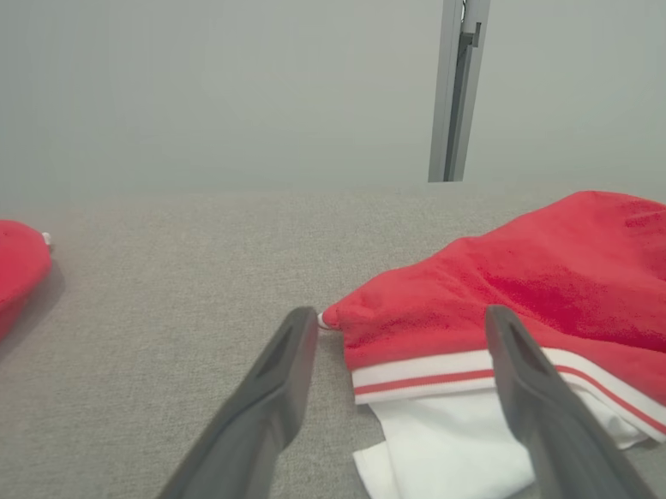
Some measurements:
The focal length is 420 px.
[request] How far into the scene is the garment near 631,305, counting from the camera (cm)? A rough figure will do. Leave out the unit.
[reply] 19
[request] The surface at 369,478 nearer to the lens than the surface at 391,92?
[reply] Yep
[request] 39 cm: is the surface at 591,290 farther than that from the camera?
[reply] Nope
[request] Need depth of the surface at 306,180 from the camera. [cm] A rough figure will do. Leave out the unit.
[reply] 78
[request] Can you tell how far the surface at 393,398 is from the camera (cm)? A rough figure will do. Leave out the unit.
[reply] 18
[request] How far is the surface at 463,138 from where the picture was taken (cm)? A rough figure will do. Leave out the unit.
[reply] 75
